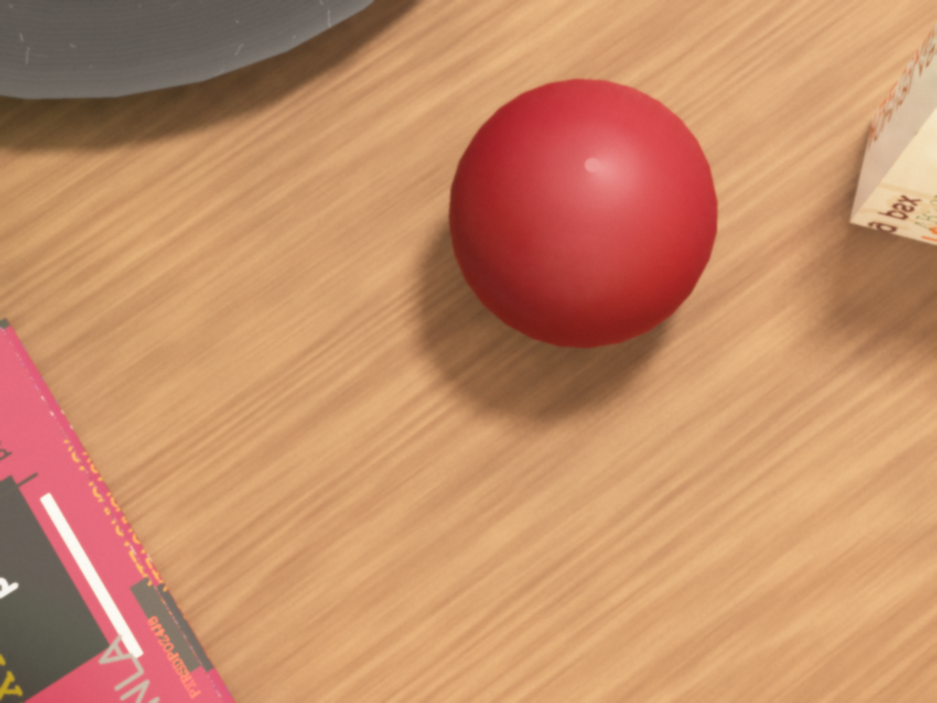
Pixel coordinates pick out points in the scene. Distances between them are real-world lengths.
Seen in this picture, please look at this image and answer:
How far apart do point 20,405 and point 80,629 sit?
5.0cm

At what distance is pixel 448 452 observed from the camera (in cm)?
31.8

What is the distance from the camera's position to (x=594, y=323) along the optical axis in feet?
0.936

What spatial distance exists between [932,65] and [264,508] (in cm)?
16.8

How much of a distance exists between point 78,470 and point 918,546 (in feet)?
0.600

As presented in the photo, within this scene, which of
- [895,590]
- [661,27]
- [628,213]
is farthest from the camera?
[661,27]

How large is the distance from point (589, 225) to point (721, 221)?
0.222 ft

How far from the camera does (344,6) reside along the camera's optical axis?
0.324 m

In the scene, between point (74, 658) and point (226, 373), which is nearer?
point (74, 658)

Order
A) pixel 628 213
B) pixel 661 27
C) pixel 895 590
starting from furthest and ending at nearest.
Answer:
pixel 661 27 > pixel 895 590 > pixel 628 213

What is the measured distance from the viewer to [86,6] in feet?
1.092

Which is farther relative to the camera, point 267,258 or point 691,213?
point 267,258

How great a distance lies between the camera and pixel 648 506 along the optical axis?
0.315m

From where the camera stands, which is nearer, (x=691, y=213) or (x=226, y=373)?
(x=691, y=213)

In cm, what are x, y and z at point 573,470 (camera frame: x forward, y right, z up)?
(31.7, 2.3, -2.7)

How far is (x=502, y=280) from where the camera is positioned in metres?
0.285

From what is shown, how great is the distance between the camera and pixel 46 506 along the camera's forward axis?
11.81 inches

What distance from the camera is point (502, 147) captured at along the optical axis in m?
0.282

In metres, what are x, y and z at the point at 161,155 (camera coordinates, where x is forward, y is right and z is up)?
(0.336, -0.073, 0.046)

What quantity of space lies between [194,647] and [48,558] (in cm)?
3.7

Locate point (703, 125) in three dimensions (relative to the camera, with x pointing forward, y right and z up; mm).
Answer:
(337, 56, 53)

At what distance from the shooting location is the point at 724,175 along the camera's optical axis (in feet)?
1.094

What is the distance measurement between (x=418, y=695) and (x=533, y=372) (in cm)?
7.6
